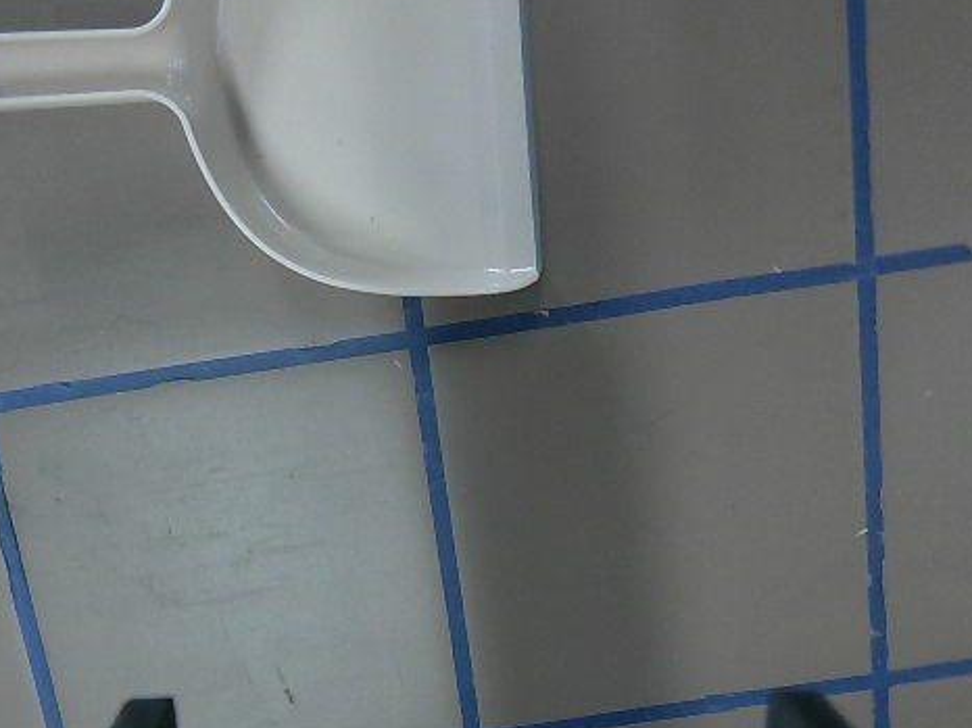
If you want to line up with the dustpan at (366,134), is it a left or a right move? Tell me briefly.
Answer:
Hmm, left.
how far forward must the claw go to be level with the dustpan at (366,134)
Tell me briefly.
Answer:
Roughly 361 mm ahead of the tips.
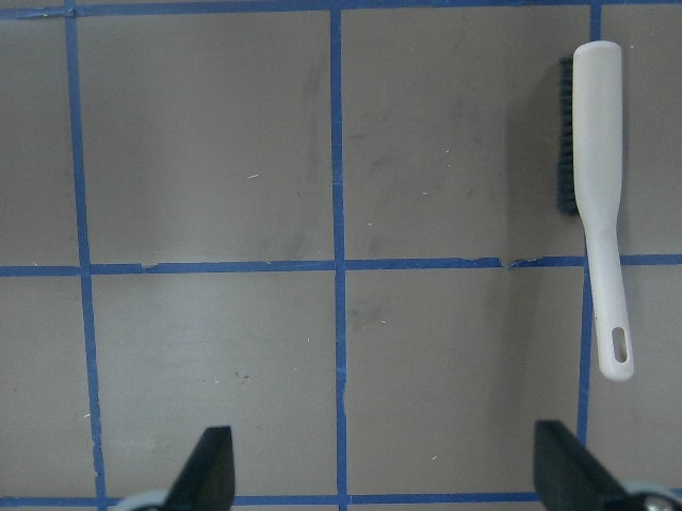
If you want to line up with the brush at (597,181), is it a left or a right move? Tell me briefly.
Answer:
Hmm, right.
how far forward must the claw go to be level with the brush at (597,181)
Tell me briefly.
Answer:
Roughly 259 mm ahead of the tips.
